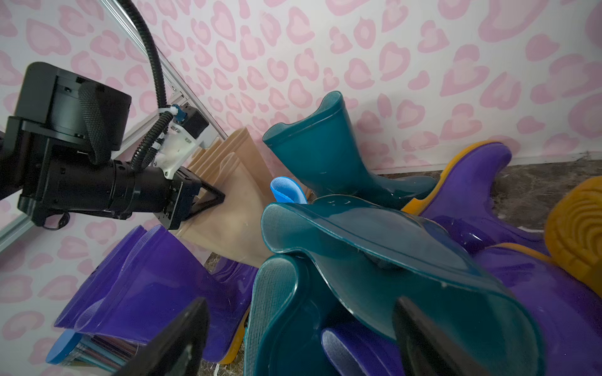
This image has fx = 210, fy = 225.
- Along the approach vector, what's the offset from the TCP to the toppled teal boot at pixel [314, 146] in metres?
- roughly 0.295 metres
- Quick one: lateral offset from the jaws to the toppled teal boot at pixel [314, 146] in metres?
- right 0.025 metres
